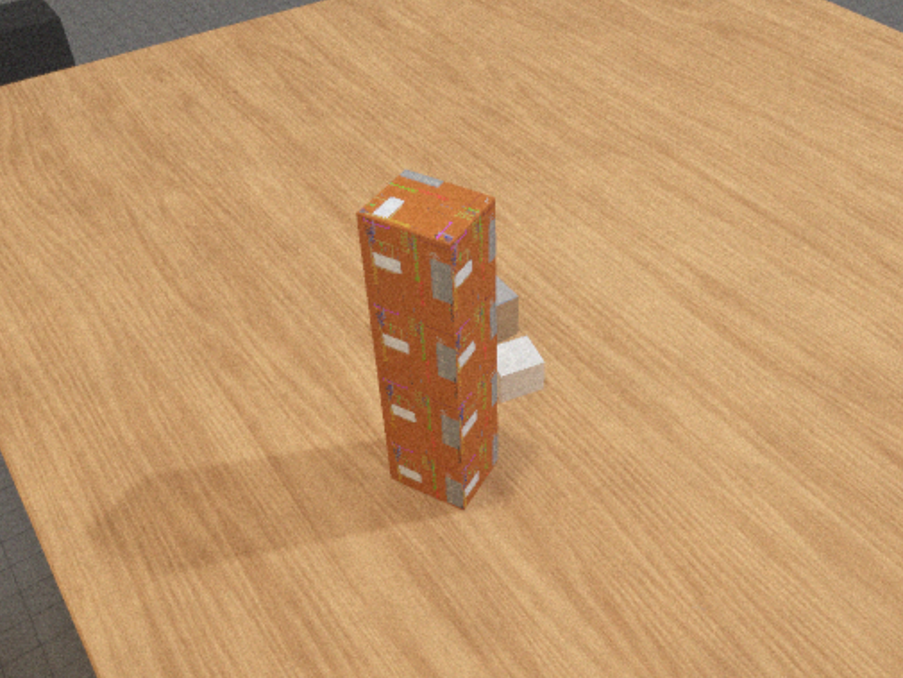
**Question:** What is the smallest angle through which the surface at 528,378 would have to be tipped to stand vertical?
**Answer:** 1°

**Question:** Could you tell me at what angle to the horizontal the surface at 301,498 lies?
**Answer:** 0°

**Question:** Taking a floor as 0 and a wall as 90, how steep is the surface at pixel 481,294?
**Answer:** 90°

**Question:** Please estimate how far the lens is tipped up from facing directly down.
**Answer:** 46°

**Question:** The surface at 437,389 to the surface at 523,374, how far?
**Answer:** 5.4 inches

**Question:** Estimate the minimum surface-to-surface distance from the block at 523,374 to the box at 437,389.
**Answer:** 1.9 inches

